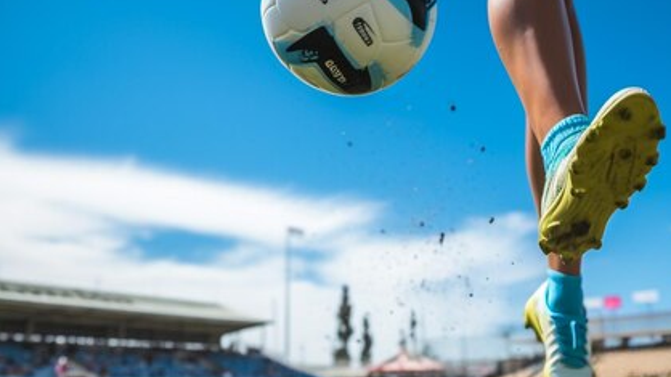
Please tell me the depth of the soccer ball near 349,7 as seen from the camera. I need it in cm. 102.2 cm
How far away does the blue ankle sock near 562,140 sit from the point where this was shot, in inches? 35.2 in
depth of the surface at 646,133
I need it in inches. 34.3 in
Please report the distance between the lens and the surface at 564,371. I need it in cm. 102.4 cm
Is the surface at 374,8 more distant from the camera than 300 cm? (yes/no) no
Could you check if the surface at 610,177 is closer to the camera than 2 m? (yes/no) yes
